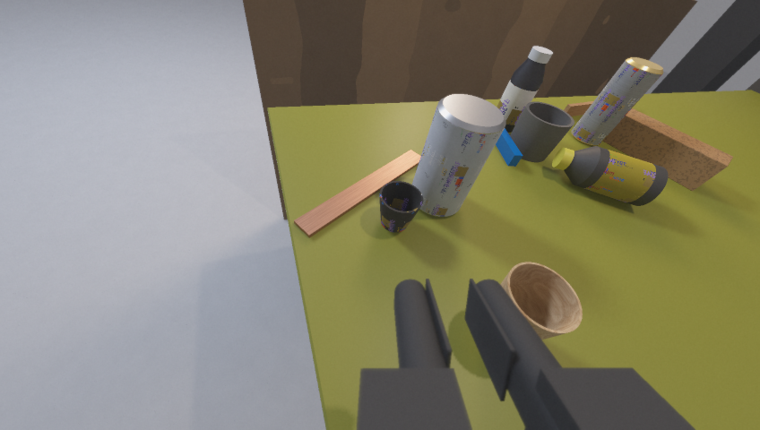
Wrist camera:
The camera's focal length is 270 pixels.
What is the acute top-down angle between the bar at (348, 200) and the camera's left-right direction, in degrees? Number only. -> 48
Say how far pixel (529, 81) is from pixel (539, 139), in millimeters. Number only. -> 95
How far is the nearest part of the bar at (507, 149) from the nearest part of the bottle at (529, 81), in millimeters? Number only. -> 19
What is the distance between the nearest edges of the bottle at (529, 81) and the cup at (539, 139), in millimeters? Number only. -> 14
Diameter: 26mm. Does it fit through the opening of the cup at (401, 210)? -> Yes.
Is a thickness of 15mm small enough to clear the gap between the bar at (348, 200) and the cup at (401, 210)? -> Yes.
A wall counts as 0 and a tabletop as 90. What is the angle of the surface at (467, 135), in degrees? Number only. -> 1
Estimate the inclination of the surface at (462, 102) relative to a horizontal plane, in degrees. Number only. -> 0
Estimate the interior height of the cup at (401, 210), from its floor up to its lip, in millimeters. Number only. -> 37
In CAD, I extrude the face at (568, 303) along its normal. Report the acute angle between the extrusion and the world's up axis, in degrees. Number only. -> 84
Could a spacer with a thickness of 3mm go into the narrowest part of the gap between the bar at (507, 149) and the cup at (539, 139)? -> Yes.
